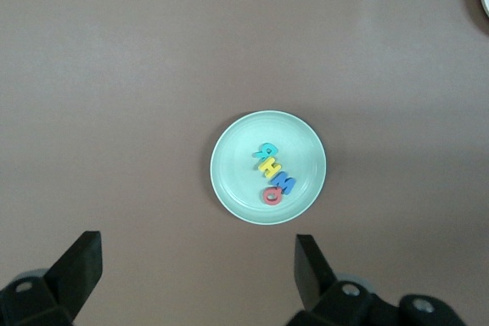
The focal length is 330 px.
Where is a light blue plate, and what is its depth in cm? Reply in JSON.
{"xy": [238, 183], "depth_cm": 58.4}
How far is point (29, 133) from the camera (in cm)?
56.3
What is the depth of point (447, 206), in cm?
61.1
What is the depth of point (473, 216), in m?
0.615
